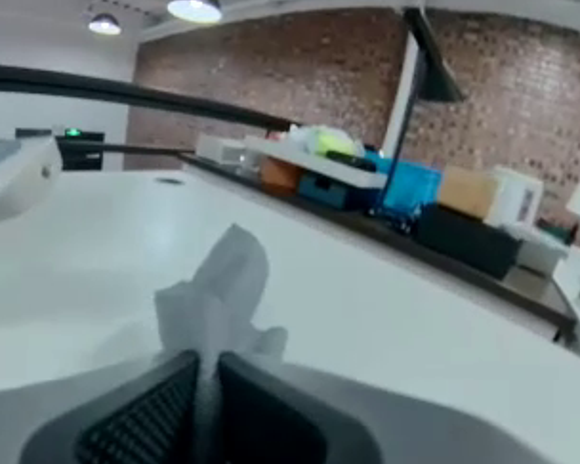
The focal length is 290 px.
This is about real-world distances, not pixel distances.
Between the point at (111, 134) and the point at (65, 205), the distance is 5.81m.
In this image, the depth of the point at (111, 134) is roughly 4.78m.
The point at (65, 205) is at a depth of 0.32m.
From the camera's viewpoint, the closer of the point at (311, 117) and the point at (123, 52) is the point at (311, 117).
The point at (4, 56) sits 2.73m from the camera.
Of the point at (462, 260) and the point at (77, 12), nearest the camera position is the point at (462, 260).
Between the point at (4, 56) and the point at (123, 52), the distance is 2.27m.
